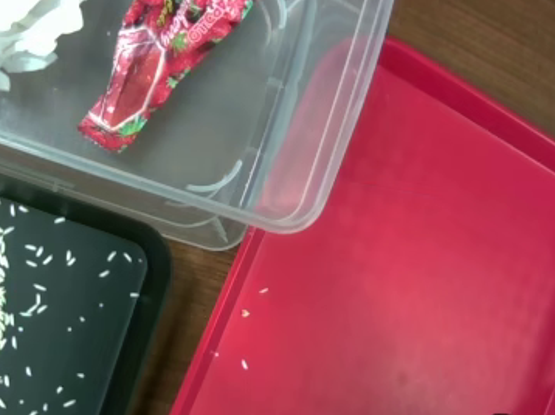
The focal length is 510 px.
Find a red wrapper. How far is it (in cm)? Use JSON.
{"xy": [183, 14], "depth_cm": 29.0}
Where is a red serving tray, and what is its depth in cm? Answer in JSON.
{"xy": [414, 318], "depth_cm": 35.6}
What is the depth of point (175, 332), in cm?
31.2
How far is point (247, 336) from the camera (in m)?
0.323
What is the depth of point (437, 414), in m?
0.364
